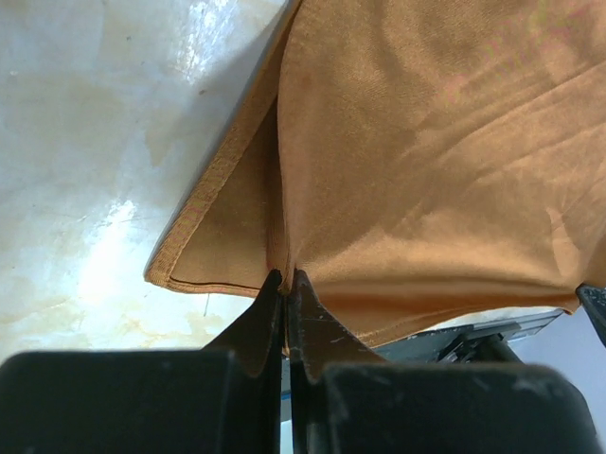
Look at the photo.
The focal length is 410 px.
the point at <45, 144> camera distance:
11 centimeters
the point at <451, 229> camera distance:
25 centimeters
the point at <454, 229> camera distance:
25 centimeters
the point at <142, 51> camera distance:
10 centimeters
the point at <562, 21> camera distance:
17 centimeters
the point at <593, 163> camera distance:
29 centimeters
